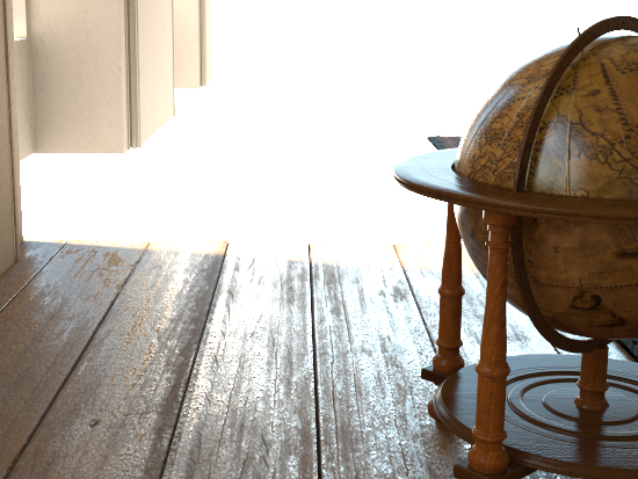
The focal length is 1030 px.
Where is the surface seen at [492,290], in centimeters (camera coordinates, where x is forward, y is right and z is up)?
(282, 46, -14)

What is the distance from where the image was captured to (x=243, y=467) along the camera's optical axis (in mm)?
3355

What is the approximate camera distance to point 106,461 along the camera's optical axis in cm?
337

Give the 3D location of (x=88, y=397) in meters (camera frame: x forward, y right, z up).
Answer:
(3.90, -0.88, -0.61)

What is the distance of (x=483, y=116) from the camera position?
120 inches

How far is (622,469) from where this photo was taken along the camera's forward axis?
9.47ft

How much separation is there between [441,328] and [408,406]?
412mm

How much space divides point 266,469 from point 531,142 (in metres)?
1.36

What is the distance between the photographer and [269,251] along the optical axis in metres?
6.25

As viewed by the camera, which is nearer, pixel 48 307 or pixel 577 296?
pixel 577 296

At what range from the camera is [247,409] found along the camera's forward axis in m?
3.83

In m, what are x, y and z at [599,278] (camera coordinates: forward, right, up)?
(2.83, 0.75, -0.10)

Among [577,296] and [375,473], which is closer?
[577,296]

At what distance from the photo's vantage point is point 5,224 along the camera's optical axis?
5.69 meters

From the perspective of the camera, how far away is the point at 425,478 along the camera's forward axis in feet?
10.9

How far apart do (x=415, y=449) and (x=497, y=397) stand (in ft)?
2.45

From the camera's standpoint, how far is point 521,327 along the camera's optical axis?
4875 millimetres

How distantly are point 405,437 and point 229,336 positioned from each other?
4.13 feet

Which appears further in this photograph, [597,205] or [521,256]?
[521,256]

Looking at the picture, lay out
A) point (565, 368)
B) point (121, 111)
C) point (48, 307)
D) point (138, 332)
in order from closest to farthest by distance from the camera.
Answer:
point (565, 368) < point (138, 332) < point (48, 307) < point (121, 111)

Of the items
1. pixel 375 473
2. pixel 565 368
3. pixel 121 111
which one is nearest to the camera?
pixel 375 473

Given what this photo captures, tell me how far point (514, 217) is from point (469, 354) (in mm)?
1820

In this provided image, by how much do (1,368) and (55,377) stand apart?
26 centimetres
